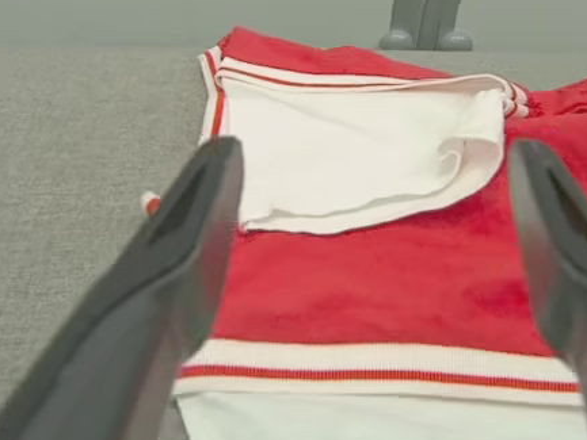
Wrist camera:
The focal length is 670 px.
Which is nearer in depth, the surface at (164,72) or the surface at (579,299)?
=> surface at (579,299)
Depth to the surface at (180,298), please. Measure in cm. A rough figure will do.
=> 8
Guess how far the surface at (526,336) is from the lens. Measure in cm. A rough figure will do.
=> 22
depth from camera for the surface at (141,282)
Measure in cm. A rough figure will do.
=> 8
Estimate how far from the lens the surface at (387,238) is. Measure in cm. A rough figure will do.
=> 25
